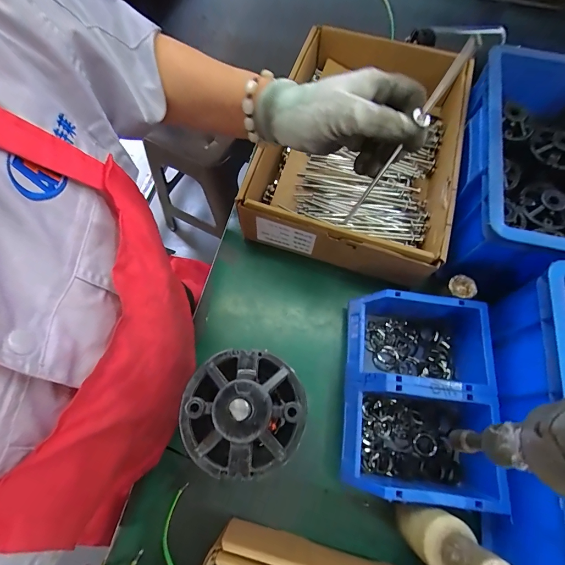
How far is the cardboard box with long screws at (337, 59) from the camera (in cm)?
49.1
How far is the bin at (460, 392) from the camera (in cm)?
37.9
